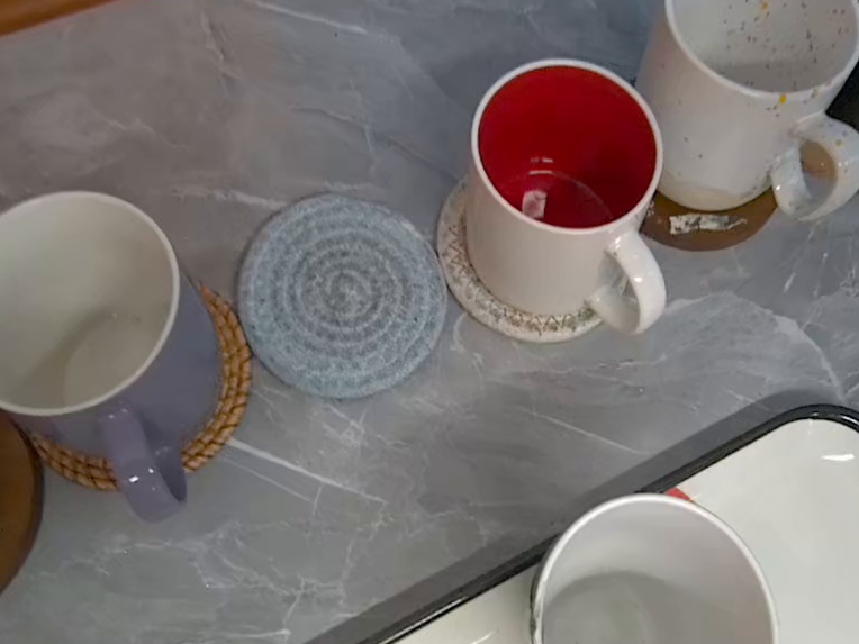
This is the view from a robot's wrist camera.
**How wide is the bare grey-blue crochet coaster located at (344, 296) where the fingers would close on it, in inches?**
I'd estimate 4.0 in.

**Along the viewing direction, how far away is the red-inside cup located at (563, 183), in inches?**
Roughly 15.9 in.

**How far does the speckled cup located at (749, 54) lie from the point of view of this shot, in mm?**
About 402 mm from the camera.

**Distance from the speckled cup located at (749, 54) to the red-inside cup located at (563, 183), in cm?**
About 11.7 cm apart.

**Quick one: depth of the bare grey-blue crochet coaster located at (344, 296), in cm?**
Looks like 38.8 cm.

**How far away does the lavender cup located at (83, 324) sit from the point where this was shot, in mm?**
358 mm, roughly.

